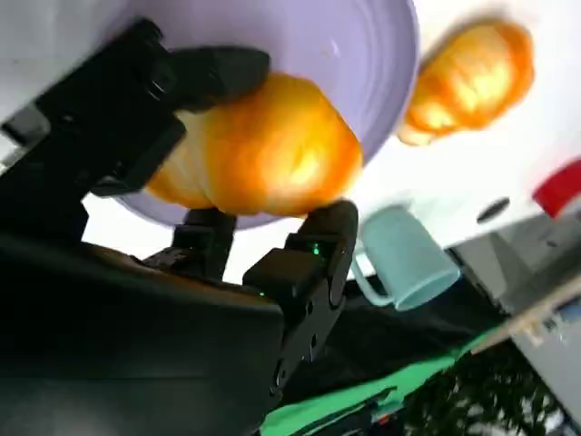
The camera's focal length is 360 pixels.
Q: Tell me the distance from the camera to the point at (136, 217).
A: That's 255 millimetres.
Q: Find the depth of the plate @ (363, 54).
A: Roughly 213 millimetres from the viewpoint.
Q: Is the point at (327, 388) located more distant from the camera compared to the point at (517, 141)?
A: yes
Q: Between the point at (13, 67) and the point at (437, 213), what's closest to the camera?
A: The point at (13, 67), I think.
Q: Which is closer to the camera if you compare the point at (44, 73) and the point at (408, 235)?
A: Looks like the point at (44, 73).
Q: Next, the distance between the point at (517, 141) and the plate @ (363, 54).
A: About 283 millimetres apart.
